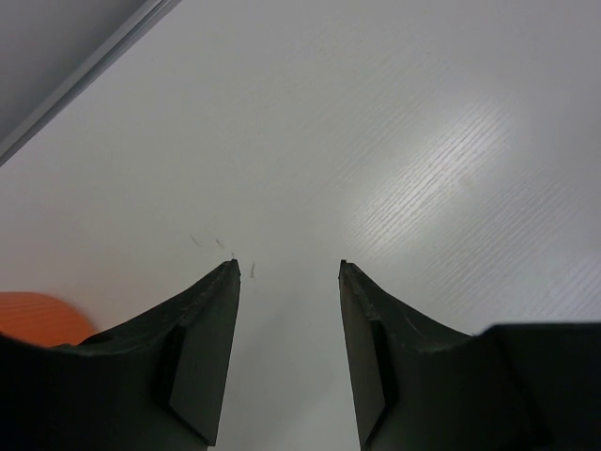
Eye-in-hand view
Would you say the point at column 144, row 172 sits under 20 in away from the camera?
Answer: yes
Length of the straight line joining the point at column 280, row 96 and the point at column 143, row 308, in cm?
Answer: 21.8 cm
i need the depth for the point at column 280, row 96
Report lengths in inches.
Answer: 12.6 in
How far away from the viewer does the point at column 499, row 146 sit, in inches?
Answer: 12.0 in
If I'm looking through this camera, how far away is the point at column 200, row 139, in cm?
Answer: 32.2 cm
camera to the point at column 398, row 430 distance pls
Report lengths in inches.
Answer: 2.7 in
